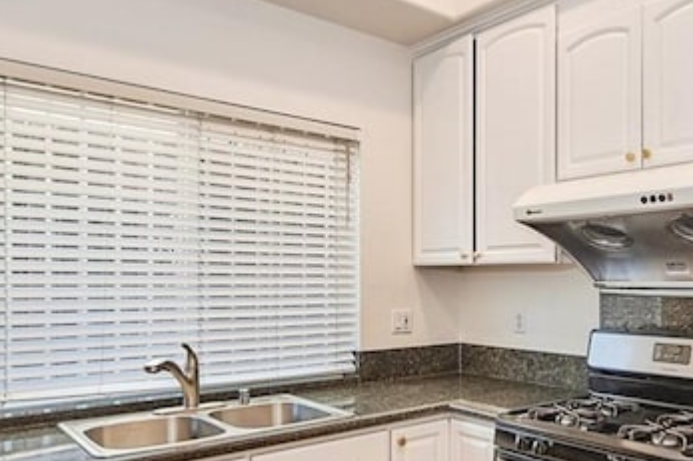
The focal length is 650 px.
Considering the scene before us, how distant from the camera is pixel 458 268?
10.6 ft

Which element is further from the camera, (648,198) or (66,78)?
(66,78)

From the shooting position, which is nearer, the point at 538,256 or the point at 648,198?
the point at 648,198

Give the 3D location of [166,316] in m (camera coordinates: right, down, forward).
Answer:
(-0.65, 0.33, 2.52)

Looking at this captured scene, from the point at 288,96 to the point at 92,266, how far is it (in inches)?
41.0

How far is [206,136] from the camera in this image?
105 inches

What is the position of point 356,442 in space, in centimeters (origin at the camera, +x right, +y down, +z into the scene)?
(4, 73, 221)

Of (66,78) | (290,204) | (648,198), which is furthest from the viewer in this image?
(290,204)

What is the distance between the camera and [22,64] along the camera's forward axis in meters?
2.31

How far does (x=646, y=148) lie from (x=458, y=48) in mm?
1107

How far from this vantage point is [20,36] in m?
2.33

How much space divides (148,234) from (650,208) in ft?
5.71

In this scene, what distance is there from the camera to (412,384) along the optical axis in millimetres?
2890

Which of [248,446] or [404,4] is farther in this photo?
[404,4]

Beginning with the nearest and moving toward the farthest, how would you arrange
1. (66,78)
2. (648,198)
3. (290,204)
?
(648,198) < (66,78) < (290,204)

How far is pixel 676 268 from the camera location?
7.13ft

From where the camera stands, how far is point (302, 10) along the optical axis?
2884 mm

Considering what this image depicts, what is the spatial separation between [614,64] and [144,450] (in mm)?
1955

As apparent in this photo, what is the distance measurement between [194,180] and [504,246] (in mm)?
1239

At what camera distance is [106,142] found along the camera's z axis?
2.45 meters

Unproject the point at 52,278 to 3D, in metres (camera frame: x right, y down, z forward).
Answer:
(-0.95, 0.17, 2.31)

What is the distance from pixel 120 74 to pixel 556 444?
194cm

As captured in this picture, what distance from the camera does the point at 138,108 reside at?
2525 mm
